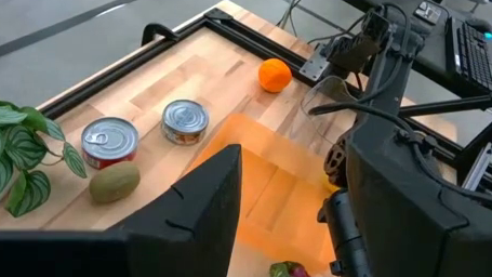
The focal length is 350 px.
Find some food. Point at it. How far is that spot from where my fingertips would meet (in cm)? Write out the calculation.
Where the fingertips would meet: pixel (298, 156), depth ≈ 11.0 cm
Food: pixel (115, 182), depth ≈ 50.1 cm
Ahead = object depth − fingertip depth = 50.1 − 11.0 = 39.1 cm
Right of the fingertips ≈ -22.6 cm
Down from the fingertips ≈ 10.6 cm
Straight-line distance = √(ahead² + right² + down²) = √(39.1² + (-22.6)² + 10.6²) = 46.4 cm
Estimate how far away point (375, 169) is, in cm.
8.6
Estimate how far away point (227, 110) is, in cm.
73.2
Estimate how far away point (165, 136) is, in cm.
63.4
